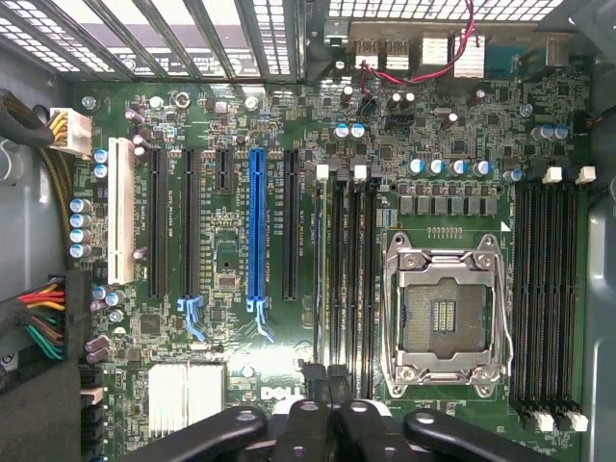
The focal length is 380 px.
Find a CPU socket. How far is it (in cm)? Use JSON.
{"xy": [444, 326], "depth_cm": 23.5}
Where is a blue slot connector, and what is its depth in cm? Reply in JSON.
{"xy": [257, 302], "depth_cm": 22.4}
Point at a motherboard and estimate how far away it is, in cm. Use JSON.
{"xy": [383, 231], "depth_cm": 23.5}
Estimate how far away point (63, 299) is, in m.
0.211
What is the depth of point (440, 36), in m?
0.205
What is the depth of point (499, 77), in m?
0.235
